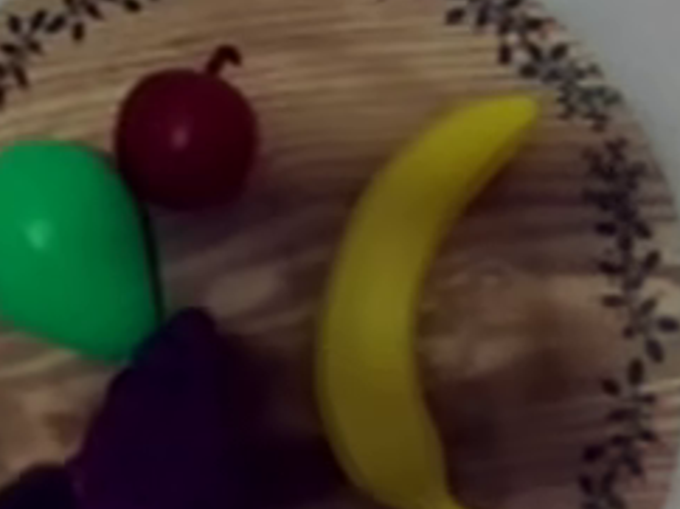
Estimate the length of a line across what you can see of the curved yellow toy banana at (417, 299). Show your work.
Actual size ~ 12.5 cm
Edges: (392, 507), (440, 116)
Size in the image = sqrt((440 - 392)**2 + (507 - 116)**2) = 394 px
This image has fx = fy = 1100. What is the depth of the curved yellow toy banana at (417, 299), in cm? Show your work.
Depth = focal length * actual size / size in the image = 1100 * 12.5 / 394 = 34.9 cm
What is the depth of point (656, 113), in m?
0.382
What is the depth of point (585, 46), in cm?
38.3
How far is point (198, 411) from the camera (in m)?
0.332
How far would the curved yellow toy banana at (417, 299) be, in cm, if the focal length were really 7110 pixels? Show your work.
Depth = focal length * actual size / size in the image = 7110 * 12.5 / 394 = 225.6 cm
